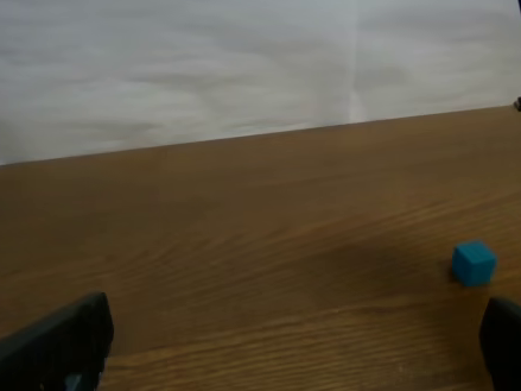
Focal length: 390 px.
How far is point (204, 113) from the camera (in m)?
0.613
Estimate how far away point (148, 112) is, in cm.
59.1
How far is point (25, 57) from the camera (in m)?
0.511
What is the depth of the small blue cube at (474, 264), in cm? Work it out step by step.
Real span ≈ 4.0 cm
Edge pixels: (474, 240), (474, 285)
Apparent span = 285 - 240 = 45 px
Depth = focal length × real span / apparent span = 390 × 4.0 / 45 = 34.7 cm
